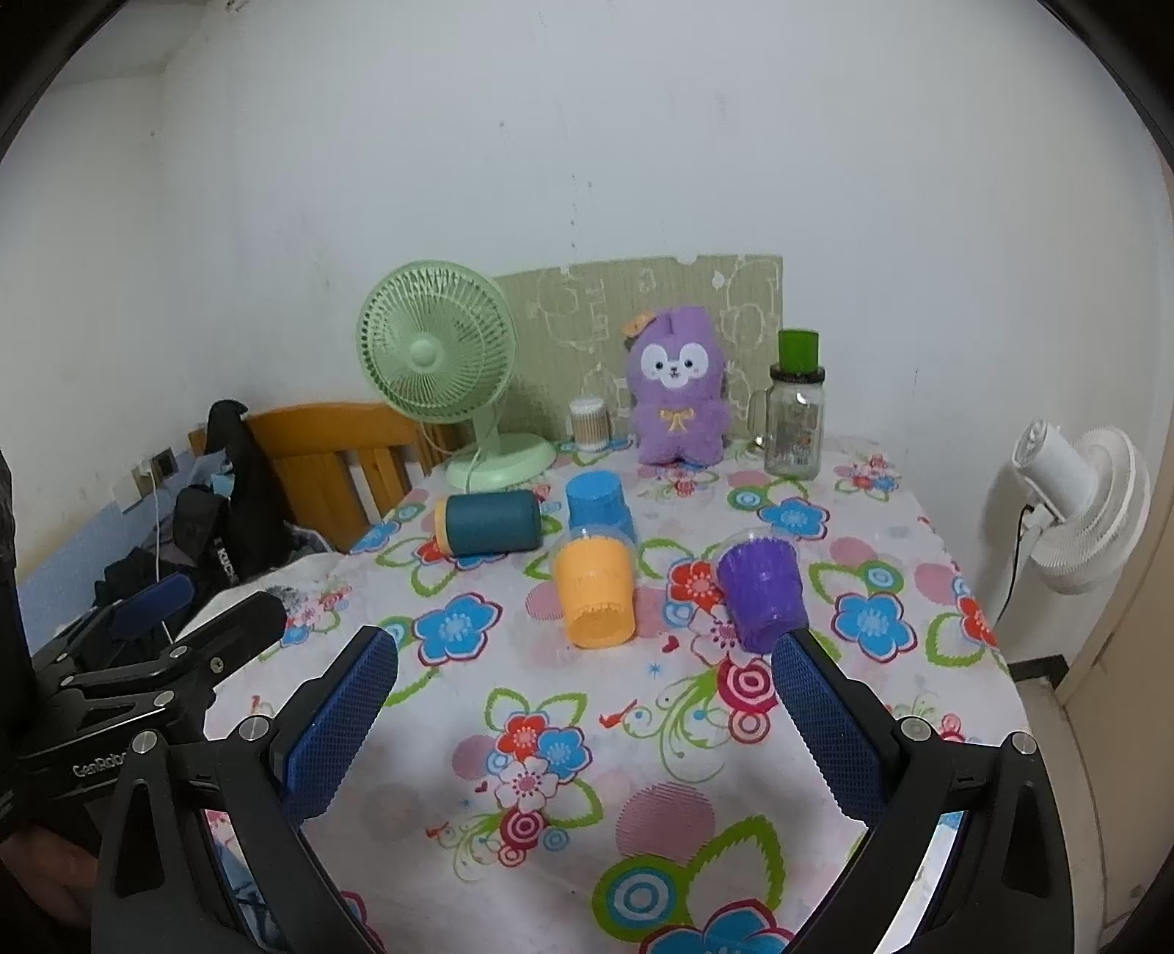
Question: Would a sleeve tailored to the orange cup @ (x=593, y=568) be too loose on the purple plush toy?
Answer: no

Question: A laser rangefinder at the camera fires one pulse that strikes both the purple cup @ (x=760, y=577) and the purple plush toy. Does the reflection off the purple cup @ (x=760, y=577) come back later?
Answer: no

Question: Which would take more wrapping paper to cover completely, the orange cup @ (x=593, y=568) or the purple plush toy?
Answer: the purple plush toy

